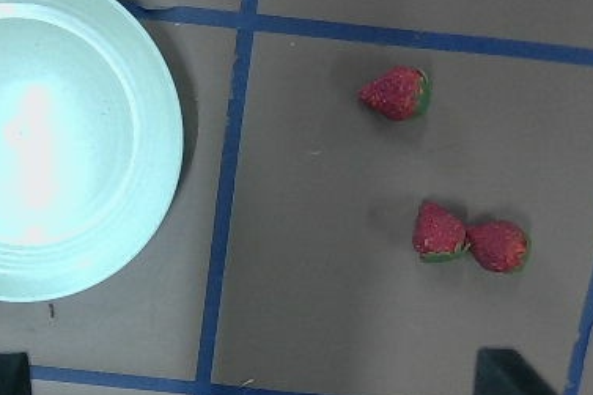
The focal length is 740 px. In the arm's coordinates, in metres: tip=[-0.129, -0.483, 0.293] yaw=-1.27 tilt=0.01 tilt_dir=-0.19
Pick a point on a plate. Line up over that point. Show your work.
Plate: at (13, 115)
Spot straight below the gripper: (226, 156)
Error right in the picture ≈ -0.127 m
Error up in the picture ≈ 0.027 m
Picture right, in the arm's axes = (cos(yaw), sin(yaw)) = (cos(-1.27), sin(-1.27)) = (0.296, -0.955)
Picture up, in the arm's axes = (-sin(yaw), cos(yaw)) = (0.955, 0.296)
Move = error right × picture right + error up × picture up = -0.127 × (0.296, -0.955) + 0.027 × (0.955, 0.296) = (-0.012, 0.129) m
Target = tip + move = (-0.129, -0.483) + (-0.012, 0.129) = (-0.141, -0.354) m
Distance to move = √((-0.012)² + 0.129²) = 0.130 m
Lined up already (within 0.02 m)? 0.130 ≥ 0.02, so no
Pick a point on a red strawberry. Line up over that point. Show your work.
Red strawberry: at (400, 95)
Spot straight below the gripper: (226, 156)
Error right in the picture ≈ 0.098 m
Error up in the picture ≈ 0.038 m
Picture right, in the arm's axes = (cos(yaw), sin(yaw)) = (cos(-1.27), sin(-1.27)) = (0.296, -0.955)
Picture up, in the arm's axes = (-sin(yaw), cos(yaw)) = (0.955, 0.296)
Move = error right × picture right + error up × picture up = 0.098 × (0.296, -0.955) + 0.038 × (0.955, 0.296) = (0.065, -0.082) m
Target = tip + move = (-0.129, -0.483) + (0.065, -0.082) = (-0.064, -0.565) m
Distance to move = √(0.065² + (-0.082)²) = 0.105 m
Lined up already (within 0.02 m)? 0.105 ≥ 0.02, so no
